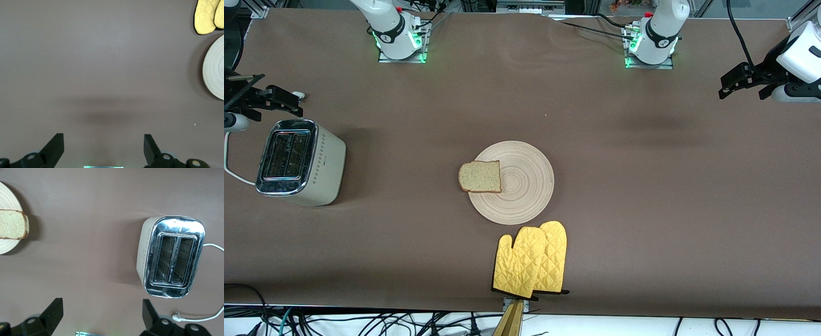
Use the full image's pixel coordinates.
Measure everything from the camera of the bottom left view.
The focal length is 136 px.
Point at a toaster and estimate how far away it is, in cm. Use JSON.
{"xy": [173, 257], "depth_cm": 40.0}
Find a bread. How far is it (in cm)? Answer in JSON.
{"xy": [13, 223], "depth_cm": 50.8}
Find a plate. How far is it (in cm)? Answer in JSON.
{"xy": [7, 200], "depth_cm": 51.6}
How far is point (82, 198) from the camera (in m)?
0.53
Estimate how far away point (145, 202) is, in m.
0.53
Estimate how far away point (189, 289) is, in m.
0.42
